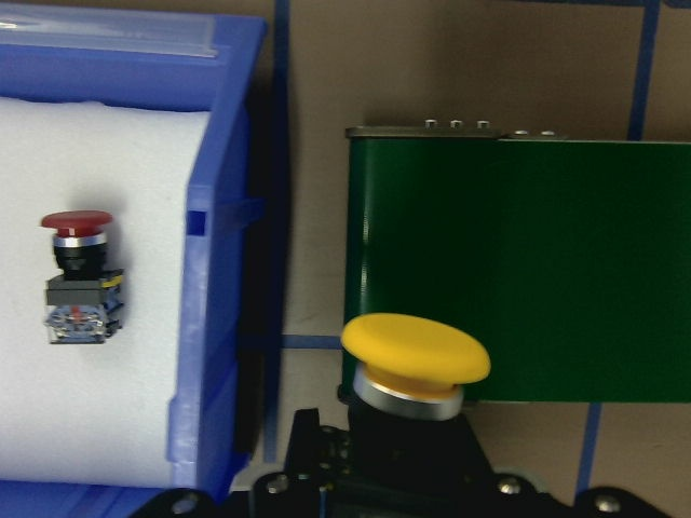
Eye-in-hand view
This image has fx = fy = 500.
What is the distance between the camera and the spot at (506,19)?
0.309 meters
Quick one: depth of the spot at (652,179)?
0.260 meters
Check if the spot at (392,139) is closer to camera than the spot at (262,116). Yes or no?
yes
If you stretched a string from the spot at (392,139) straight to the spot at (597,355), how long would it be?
0.165 meters
